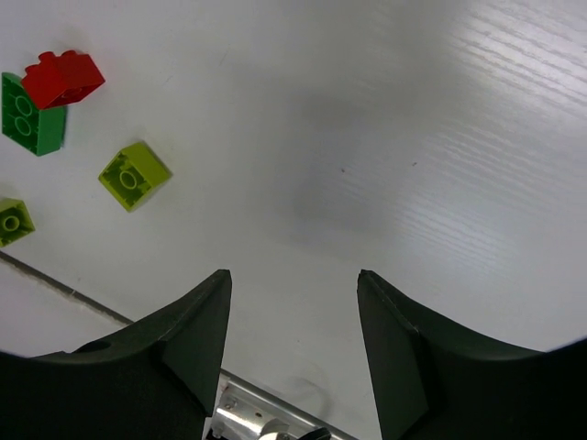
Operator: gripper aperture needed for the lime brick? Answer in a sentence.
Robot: Edge to edge, the lime brick spans 42 millimetres.
